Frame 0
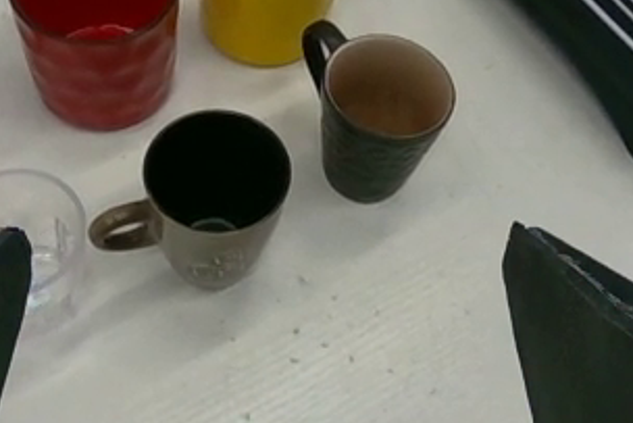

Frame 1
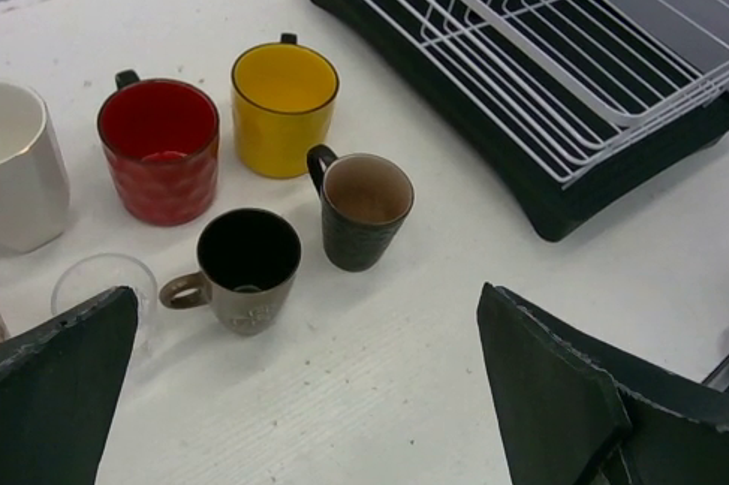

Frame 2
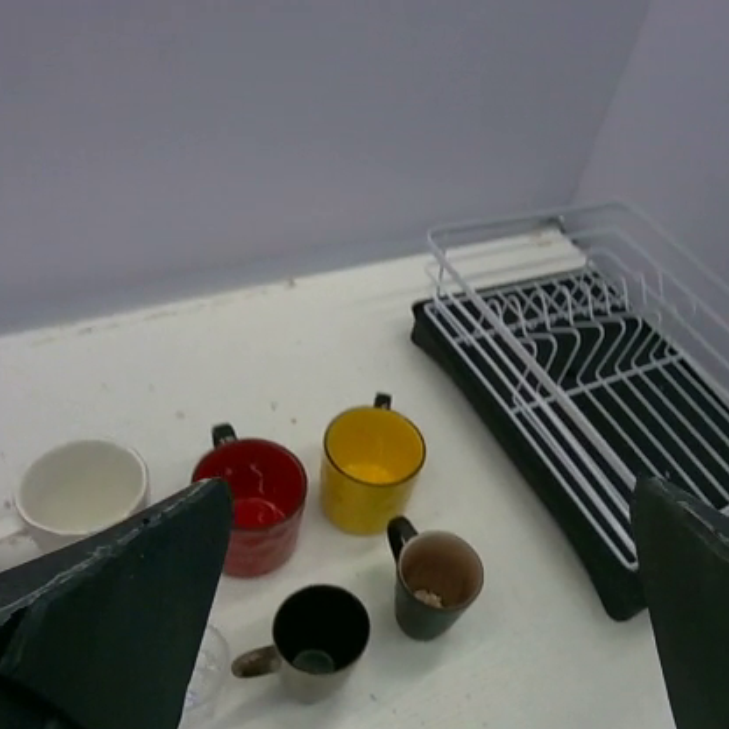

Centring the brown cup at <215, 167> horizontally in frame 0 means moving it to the right.
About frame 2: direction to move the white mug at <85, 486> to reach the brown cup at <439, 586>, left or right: right
